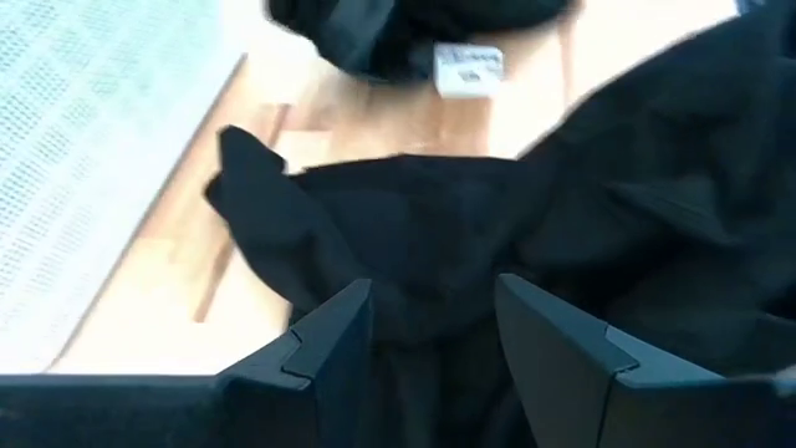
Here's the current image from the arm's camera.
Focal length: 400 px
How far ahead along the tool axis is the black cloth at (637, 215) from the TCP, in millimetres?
64 mm

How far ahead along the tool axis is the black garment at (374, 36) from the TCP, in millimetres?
229 mm

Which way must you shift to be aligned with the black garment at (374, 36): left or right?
left

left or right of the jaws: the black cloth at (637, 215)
right

